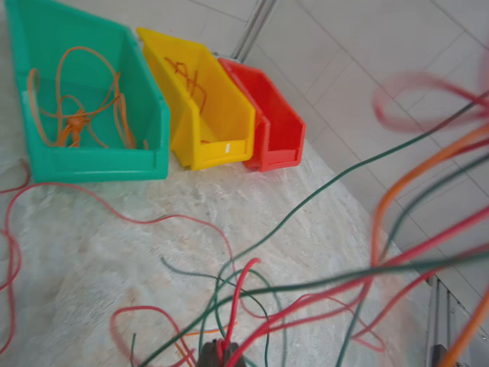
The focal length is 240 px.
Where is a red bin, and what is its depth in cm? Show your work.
Pixel: (280, 125)
Edge pixels: (256, 68), (280, 168)
Apparent size = √((280 - 256)² + (168 - 68)²) = 103 px
Real size ≈ 18.5 cm
Distance = focal length × real size / apparent size = 240 × 18.5 / 103 = 43.1 cm
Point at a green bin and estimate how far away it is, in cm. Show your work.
Pixel: (48, 27)
Edge pixels: (80, 11), (104, 180)
Apparent size = √((104 - 80)² + (180 - 11)²) = 171 px
Real size ≈ 18.0 cm
Distance = focal length × real size / apparent size = 240 × 18.0 / 171 = 25.3 cm
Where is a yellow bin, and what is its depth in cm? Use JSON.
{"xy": [213, 112], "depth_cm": 38.9}
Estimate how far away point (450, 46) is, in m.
0.43
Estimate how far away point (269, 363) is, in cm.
24.3
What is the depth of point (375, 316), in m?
0.37
